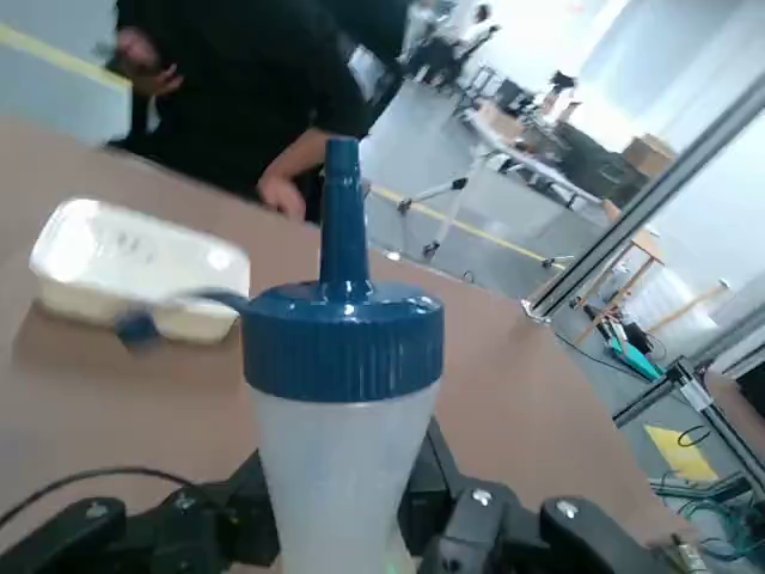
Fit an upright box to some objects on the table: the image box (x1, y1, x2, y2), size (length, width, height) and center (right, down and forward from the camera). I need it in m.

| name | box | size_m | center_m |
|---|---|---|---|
| white rectangular tray | [30, 199, 250, 342] | [0.194, 0.118, 0.064] | [-0.251, -0.007, 0.494] |

